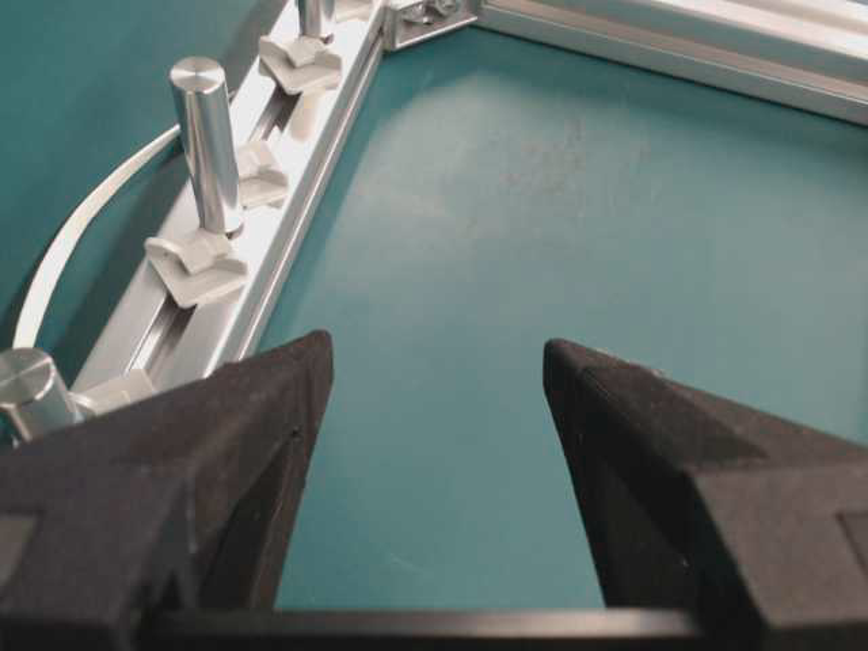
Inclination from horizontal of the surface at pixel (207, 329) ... 2°
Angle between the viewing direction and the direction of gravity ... 33°
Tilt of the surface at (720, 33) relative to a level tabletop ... 71°
